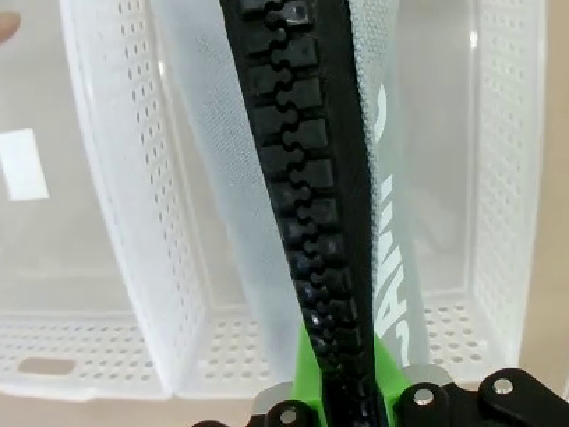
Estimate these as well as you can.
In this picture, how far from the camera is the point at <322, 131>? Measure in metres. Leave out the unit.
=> 0.091
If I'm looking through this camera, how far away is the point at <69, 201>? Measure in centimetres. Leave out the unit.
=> 33.2
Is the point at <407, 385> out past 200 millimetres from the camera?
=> No.
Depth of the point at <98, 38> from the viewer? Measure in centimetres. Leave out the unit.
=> 22.5
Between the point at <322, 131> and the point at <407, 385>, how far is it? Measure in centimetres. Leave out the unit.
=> 6.1
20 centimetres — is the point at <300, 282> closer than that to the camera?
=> Yes.
